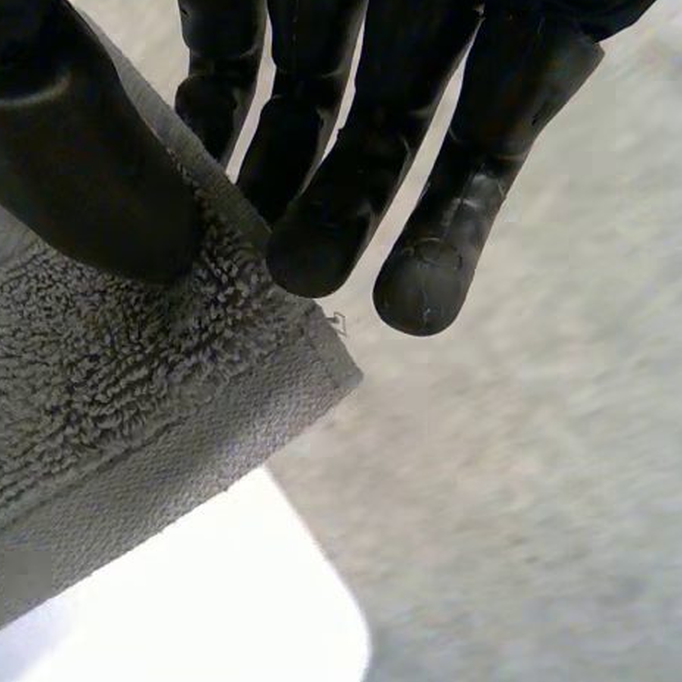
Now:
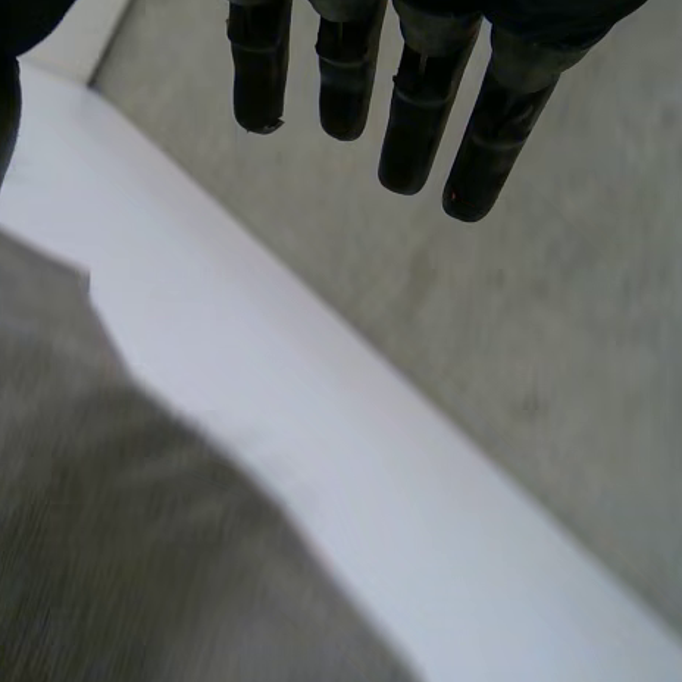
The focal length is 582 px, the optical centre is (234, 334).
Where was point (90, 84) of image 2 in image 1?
out of view
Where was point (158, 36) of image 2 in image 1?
out of view
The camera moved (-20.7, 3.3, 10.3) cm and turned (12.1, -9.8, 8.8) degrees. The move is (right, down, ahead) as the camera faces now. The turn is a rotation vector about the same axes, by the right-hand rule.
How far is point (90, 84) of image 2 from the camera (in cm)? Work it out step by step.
In image 1: out of view, so can't triangulate
Depth by eye ~ 92.0 cm
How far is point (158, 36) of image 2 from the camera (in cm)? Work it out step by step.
In image 1: out of view, so can't triangulate
Depth by eye ~ 85.1 cm
